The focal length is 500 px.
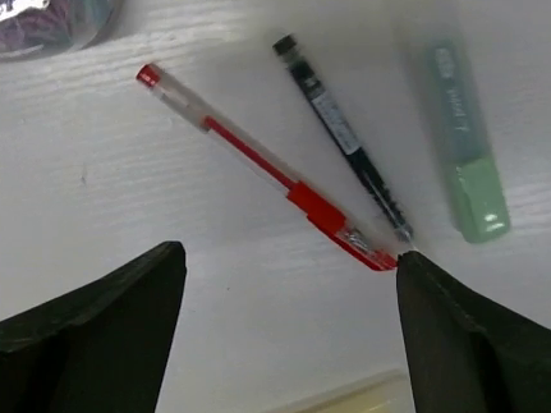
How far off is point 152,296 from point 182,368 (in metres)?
0.167

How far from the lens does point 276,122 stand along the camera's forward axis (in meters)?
0.226

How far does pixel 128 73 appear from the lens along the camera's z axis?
218 millimetres

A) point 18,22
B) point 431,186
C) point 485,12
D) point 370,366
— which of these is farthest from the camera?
point 370,366

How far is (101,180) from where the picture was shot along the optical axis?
0.775 ft

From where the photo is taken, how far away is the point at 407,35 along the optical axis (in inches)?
8.35

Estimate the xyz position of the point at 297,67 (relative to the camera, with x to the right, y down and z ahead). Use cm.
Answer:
(0.9, -6.0, 21.5)

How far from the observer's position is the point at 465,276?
0.256 metres

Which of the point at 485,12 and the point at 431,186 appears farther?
the point at 431,186

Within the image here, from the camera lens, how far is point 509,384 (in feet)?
0.207

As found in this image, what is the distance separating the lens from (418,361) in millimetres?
115

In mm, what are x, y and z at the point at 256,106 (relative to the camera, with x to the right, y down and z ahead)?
(-8, -44, 224)

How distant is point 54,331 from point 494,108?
206 mm

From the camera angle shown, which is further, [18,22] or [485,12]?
[485,12]

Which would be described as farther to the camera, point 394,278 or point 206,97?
point 394,278

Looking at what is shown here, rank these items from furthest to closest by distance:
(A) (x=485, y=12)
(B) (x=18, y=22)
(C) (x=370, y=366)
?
1. (C) (x=370, y=366)
2. (A) (x=485, y=12)
3. (B) (x=18, y=22)

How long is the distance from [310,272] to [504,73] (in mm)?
132

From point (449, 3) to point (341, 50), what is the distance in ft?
0.163

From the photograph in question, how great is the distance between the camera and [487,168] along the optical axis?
0.227m

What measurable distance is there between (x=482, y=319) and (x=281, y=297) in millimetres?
177

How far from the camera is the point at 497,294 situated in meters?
0.261

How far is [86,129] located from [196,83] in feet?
0.176

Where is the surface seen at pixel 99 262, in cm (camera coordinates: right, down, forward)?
(-8.6, 2.7, 25.2)
